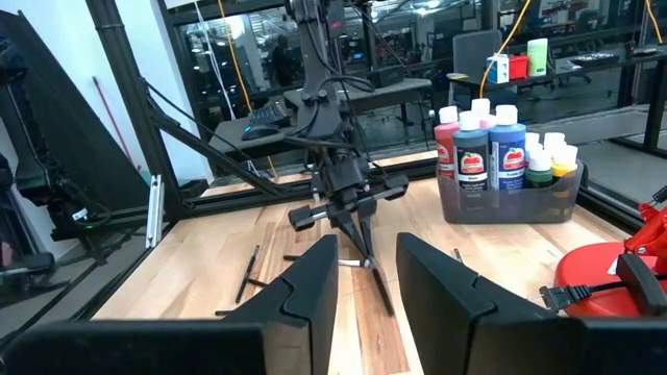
**Distance, the spot at pixel (249, 160) to the spot at pixel (427, 17)? Use feet. Leave out the unit.**
10.6

**Which sits further from the lens, the spot at pixel (427, 17) or the spot at pixel (249, 160)?**
spot at pixel (427, 17)

**Can you tell how far the spot at pixel (550, 111) is from the camera? Use feet. Leave out the unit.**
11.7

